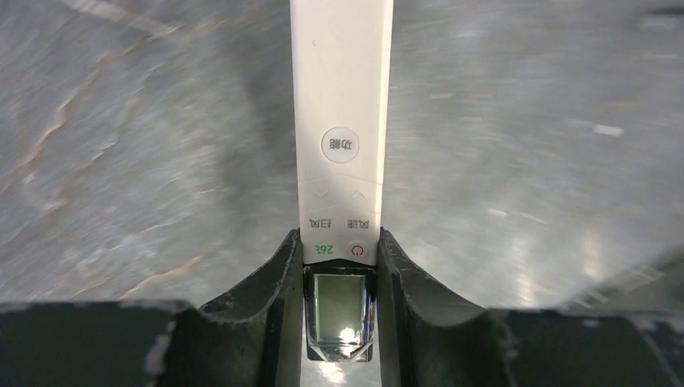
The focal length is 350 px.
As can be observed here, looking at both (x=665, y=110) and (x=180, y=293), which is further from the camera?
(x=665, y=110)

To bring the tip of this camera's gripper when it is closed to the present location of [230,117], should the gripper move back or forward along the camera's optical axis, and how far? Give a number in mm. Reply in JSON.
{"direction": "forward", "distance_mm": 31}

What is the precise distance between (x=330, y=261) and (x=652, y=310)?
1.253 ft

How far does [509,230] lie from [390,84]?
0.145 m

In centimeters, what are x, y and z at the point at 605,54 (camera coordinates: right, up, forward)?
(16.5, 8.9, 22.0)

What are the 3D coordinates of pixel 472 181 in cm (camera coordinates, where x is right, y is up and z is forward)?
(8.3, 0.8, 23.2)

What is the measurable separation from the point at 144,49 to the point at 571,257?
0.328 meters

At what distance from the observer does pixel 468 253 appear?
25.5 cm

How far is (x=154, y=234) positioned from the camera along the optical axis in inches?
7.60

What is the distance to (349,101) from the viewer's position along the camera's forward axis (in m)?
0.105

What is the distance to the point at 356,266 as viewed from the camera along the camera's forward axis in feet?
0.414

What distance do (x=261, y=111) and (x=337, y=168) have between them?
8.8cm

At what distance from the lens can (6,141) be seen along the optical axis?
0.160 metres

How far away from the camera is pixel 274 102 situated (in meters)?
0.183

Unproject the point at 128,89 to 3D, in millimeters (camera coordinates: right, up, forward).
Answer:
(-104, 50, 164)

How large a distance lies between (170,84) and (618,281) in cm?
38.5

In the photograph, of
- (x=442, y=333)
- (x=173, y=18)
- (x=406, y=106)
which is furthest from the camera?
(x=406, y=106)

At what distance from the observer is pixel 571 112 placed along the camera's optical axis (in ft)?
0.756

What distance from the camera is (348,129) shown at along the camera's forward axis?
108 mm

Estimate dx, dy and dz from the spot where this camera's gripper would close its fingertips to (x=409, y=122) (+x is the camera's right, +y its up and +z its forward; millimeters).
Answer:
(39, 62, 56)

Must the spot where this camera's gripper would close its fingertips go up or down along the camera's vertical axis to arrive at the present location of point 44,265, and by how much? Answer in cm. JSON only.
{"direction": "down", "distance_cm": 1.9}

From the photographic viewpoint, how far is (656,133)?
0.840 feet

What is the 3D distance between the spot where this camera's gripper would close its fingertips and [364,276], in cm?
2.7

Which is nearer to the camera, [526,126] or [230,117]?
[230,117]

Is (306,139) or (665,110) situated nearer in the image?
(306,139)

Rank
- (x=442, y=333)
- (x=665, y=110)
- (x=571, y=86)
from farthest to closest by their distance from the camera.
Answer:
1. (x=665, y=110)
2. (x=571, y=86)
3. (x=442, y=333)

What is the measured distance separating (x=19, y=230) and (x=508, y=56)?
283mm
